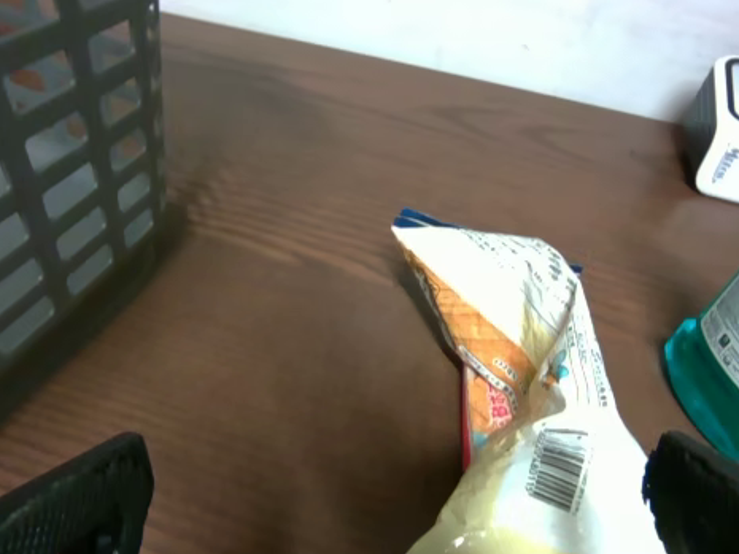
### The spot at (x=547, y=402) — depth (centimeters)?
about 16.9 centimeters

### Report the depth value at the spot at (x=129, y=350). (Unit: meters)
about 0.267 meters

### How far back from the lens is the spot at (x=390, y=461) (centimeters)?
about 23.9 centimeters

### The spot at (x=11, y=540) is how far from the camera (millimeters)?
about 67 millimeters

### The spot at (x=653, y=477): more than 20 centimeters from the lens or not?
no

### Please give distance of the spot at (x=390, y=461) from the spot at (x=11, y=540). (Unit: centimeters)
about 18.8 centimeters

